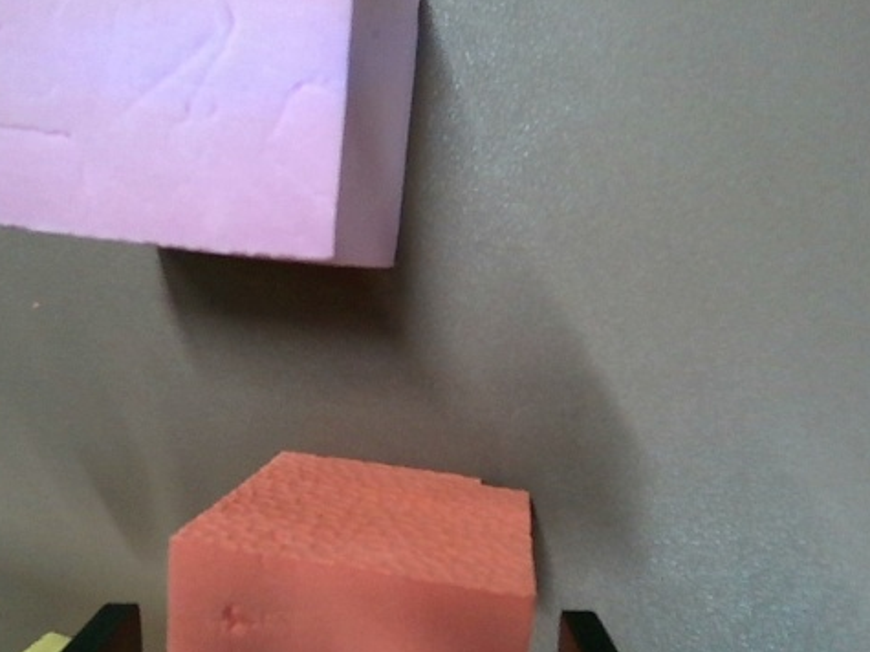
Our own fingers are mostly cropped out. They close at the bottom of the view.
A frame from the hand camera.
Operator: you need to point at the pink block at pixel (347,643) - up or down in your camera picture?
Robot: up
